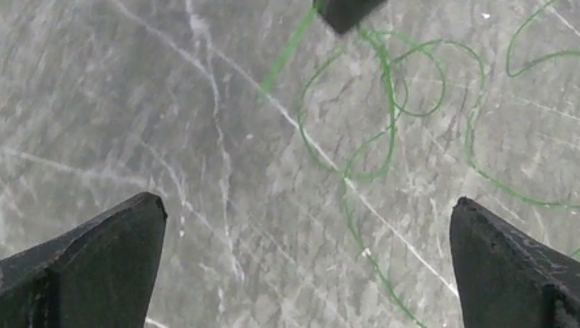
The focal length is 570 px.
[request] Depth ordering question: the point at (324, 148) in front of the point at (38, 281) relative to the camera? (Y/N)
[reply] N.
[request] Guess how far the point at (256, 121) is from the lens. Reply in plain English.
[reply] The point at (256, 121) appears at a camera distance of 18.5 in.
[request] Distance of the point at (181, 75) from the lens? Reply in plain English.
[reply] From where the picture was taken, the point at (181, 75) is about 19.0 in away.
[request] How far into the scene is the point at (299, 16), counting from the camera? Reply in plain English.
[reply] The range from the camera to the point at (299, 16) is 19.0 in.
[request] Is the point at (44, 232) more than 10 in from where the picture was taken? (Y/N)
[reply] Y.
[request] What's the distance to the point at (477, 23) from the camera position? Reply in plain English.
[reply] Seen from the camera, the point at (477, 23) lies at a depth of 18.5 in.
